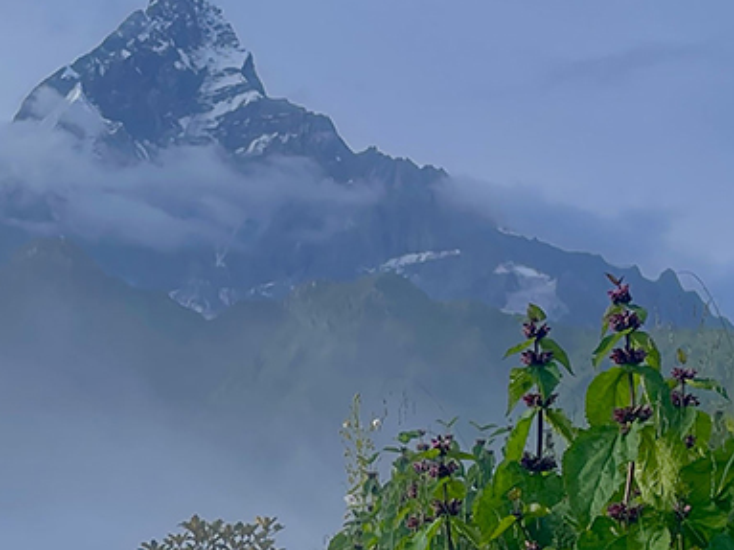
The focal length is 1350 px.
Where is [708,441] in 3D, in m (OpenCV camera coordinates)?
(0.92, 0.46, 3.81)

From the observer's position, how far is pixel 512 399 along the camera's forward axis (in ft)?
12.2

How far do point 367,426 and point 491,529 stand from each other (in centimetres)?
395

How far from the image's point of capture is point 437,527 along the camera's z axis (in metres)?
3.50

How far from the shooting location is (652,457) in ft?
11.4

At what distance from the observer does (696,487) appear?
11.6 ft

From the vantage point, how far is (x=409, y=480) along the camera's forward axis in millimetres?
7378

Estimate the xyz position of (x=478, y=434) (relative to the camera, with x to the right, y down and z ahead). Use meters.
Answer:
(0.53, 0.79, 6.72)

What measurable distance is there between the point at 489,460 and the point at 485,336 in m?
12.4

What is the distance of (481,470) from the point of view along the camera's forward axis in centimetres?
668

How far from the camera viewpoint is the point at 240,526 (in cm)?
1133

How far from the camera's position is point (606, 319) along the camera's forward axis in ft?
11.8

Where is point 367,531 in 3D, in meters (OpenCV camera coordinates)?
(-0.01, 1.34, 7.06)

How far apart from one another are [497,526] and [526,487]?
14 cm

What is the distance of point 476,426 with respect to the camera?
6.61 metres
